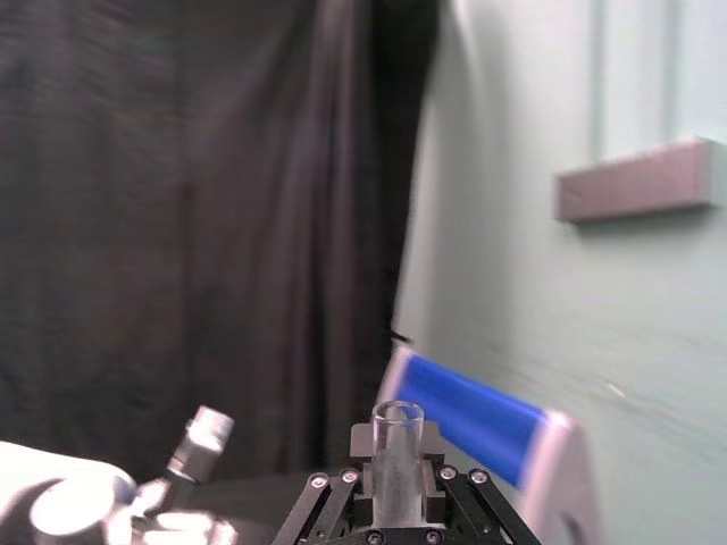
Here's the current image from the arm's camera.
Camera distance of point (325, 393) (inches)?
43.0 inches
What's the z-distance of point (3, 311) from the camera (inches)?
43.4 inches
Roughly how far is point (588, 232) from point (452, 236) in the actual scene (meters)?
0.463 meters
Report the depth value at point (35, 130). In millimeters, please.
1096 millimeters
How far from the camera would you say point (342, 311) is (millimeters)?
982 millimeters
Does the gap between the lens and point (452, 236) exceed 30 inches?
Yes
